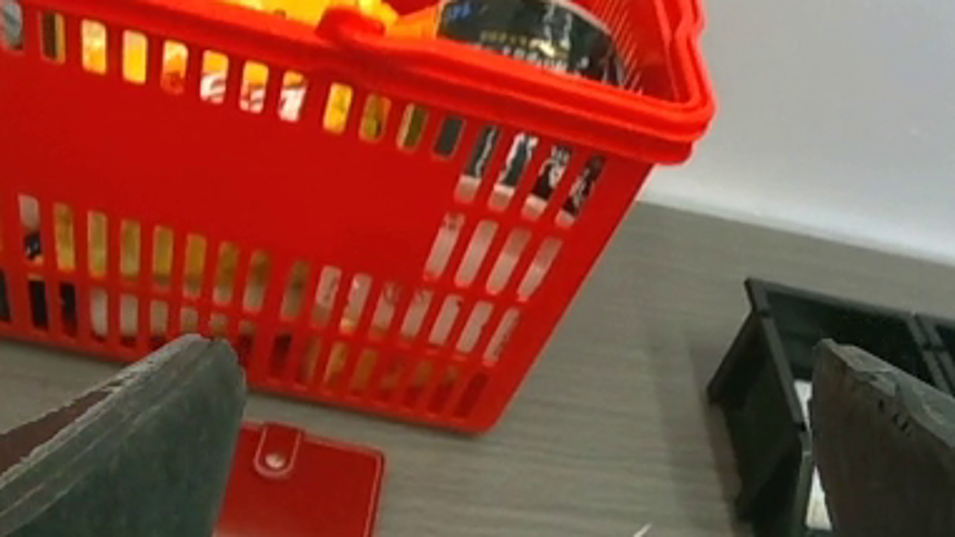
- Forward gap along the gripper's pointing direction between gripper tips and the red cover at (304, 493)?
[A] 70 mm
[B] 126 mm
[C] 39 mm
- [B]
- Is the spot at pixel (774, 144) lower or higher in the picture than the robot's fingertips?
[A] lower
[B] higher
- [B]
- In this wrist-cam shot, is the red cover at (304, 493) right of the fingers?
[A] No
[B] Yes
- [A]
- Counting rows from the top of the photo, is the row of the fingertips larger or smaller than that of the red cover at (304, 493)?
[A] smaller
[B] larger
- [A]
